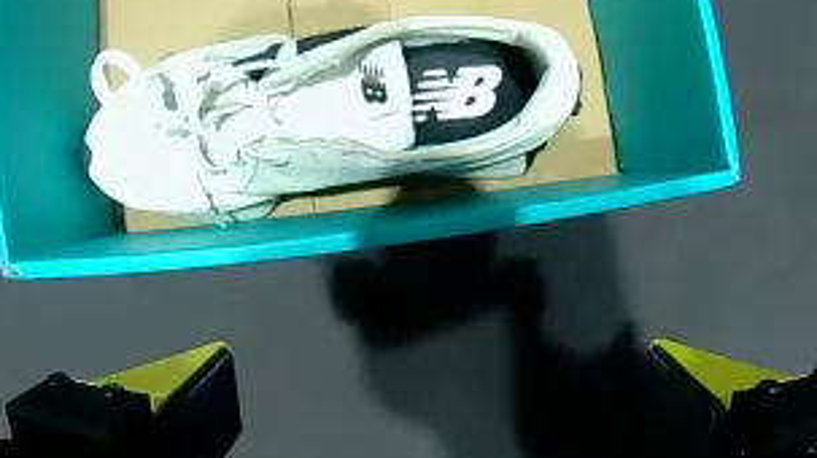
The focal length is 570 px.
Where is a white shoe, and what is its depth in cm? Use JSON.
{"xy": [233, 127], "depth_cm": 27.7}
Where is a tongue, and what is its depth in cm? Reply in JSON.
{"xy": [359, 106], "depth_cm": 27.1}
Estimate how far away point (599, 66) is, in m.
0.39
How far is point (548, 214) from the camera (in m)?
0.24
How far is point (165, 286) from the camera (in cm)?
35.4
